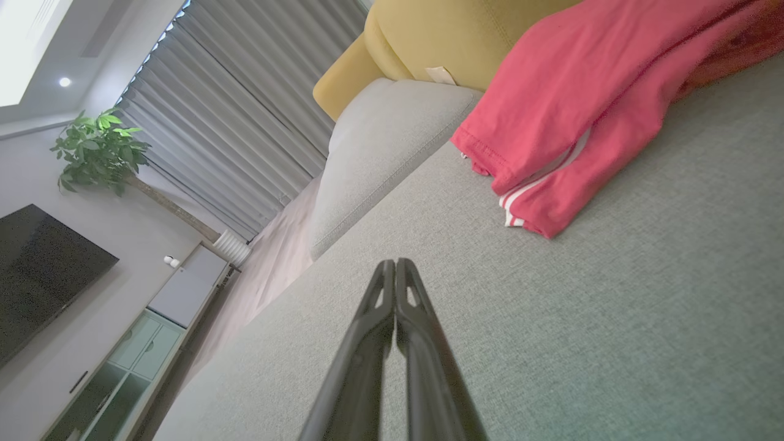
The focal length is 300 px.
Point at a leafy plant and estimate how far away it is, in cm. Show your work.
Pixel: (98, 150)
Opposite edges: (65, 189), (126, 127)
Size in pixels = √((126 - 65)² + (189 - 127)²) = 87 px
Physical size ≈ 77.6 cm
Distance = focal length × physical size / size in pixels = 300 × 77.6 / 87 = 267.6 cm
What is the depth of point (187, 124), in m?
3.37
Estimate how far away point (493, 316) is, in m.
0.18
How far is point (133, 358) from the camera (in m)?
1.84
